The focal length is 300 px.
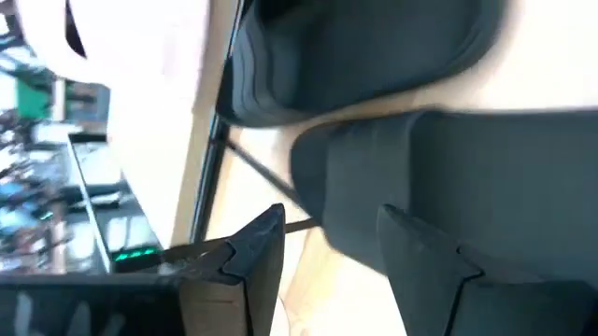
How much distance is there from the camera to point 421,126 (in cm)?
18.3

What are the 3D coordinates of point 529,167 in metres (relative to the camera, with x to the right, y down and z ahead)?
(0.113, -0.002, 0.149)

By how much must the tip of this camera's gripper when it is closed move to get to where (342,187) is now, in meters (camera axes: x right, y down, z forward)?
(0.020, -0.007, 0.115)

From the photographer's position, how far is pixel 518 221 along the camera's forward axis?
15.2 cm

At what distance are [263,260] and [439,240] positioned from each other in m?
0.05

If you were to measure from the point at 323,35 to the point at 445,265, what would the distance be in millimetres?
222

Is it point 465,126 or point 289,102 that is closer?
point 465,126

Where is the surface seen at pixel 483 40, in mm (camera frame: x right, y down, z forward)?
(100, -72, 165)

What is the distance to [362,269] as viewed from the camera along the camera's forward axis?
255 millimetres

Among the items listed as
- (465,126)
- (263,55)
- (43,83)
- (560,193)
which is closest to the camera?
(560,193)

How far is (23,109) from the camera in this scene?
2.55 m

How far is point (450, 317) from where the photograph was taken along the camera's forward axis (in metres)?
0.06

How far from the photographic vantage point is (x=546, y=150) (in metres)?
0.14

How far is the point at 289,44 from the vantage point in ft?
0.84

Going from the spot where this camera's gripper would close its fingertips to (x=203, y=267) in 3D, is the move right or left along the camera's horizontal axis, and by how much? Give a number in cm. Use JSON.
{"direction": "left", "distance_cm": 3.1}

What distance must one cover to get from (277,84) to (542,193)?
0.19 metres

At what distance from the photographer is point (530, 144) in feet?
0.49

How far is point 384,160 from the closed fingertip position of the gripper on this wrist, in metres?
0.10

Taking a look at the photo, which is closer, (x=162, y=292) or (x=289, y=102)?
(x=162, y=292)

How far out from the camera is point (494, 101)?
0.18 meters

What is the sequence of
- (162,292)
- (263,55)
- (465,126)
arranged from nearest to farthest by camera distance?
(162,292)
(465,126)
(263,55)

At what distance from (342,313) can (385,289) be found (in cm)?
5.6

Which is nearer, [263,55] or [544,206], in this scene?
[544,206]

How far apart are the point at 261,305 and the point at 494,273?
57 millimetres

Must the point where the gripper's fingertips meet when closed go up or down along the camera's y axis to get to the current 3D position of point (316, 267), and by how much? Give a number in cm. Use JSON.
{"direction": "down", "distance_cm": 7.4}

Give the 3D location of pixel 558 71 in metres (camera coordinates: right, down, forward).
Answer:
(0.137, -0.053, 0.160)
